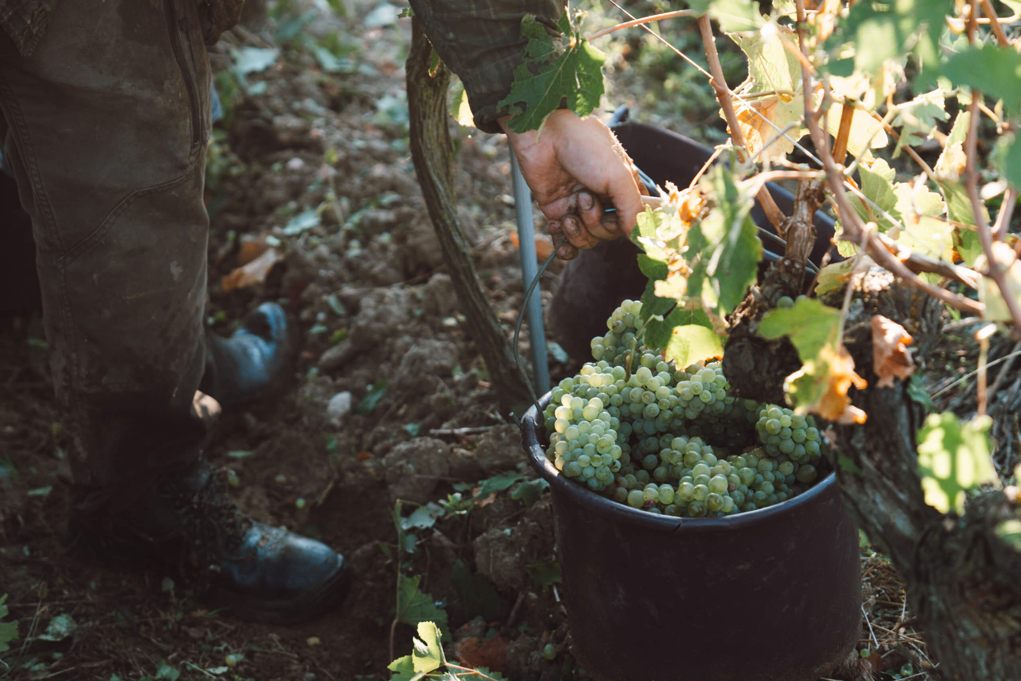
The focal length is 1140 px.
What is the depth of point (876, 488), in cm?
85.4
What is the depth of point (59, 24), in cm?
109.7
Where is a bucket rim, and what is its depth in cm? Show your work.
Position in the image: (638, 514)
Edges: (531, 465), (828, 492)
Span in the image = √((828 - 531)² + (492 - 465)²) = 298 px
Physical span ≈ 26.2 cm
Distance = focal length · physical span / span in the image = 1140 · 26.2 / 298 = 100.2 cm
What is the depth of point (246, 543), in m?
1.439
